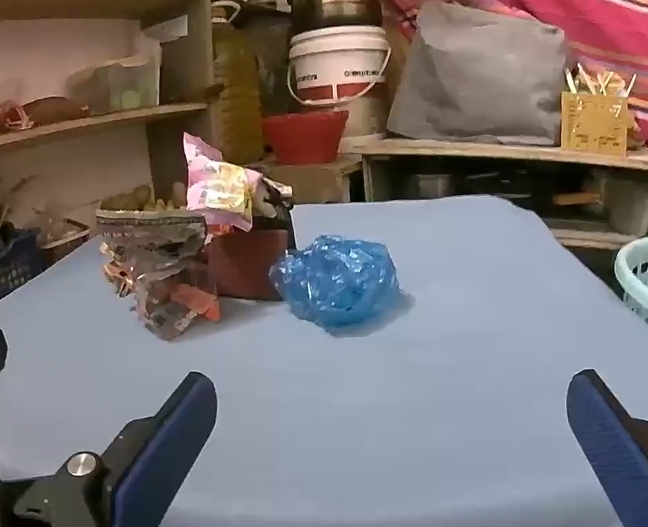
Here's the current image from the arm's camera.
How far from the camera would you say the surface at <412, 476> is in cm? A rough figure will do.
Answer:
19
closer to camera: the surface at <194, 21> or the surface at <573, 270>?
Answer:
surface at <573, 270>
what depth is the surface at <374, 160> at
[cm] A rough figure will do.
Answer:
102
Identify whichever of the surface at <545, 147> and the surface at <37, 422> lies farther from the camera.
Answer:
surface at <545, 147>
